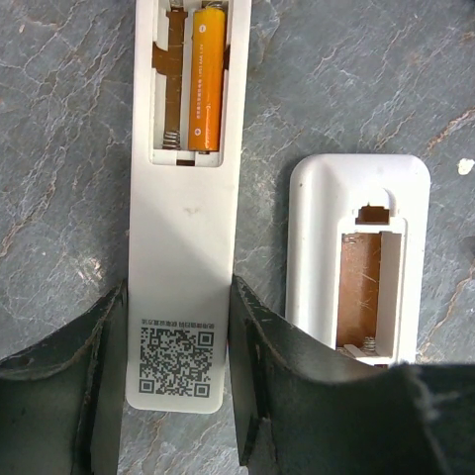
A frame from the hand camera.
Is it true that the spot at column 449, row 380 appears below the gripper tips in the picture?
yes
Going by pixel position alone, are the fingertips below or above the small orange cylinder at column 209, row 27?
below
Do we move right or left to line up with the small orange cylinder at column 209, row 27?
right
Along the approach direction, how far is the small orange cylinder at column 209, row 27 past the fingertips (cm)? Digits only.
4.6
